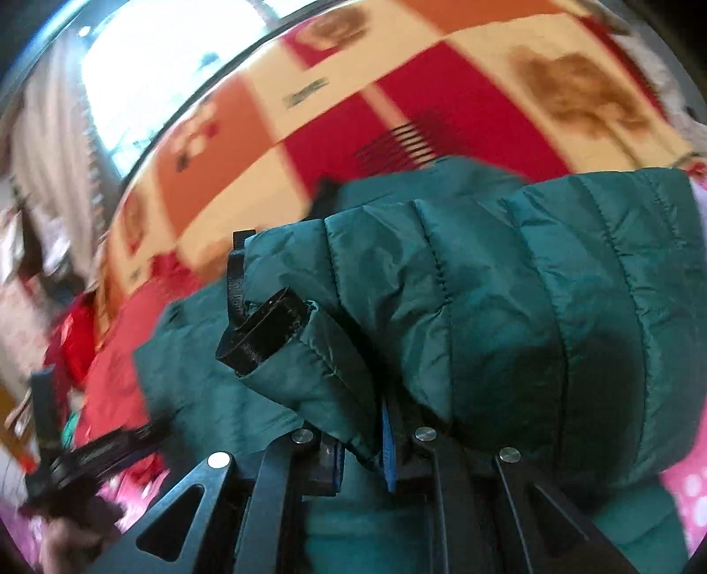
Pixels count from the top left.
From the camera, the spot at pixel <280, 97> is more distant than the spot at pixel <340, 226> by 15 cm.
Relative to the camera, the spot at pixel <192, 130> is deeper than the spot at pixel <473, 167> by 14 cm.
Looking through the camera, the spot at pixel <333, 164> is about 27 cm away.
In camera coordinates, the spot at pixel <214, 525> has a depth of 4 cm.
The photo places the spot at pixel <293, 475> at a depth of 6 cm.
